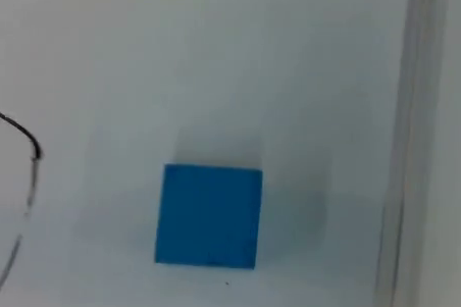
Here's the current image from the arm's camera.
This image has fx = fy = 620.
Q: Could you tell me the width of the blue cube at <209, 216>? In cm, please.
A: Roughly 4.7 cm.
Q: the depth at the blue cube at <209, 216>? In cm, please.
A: Around 29.9 cm.
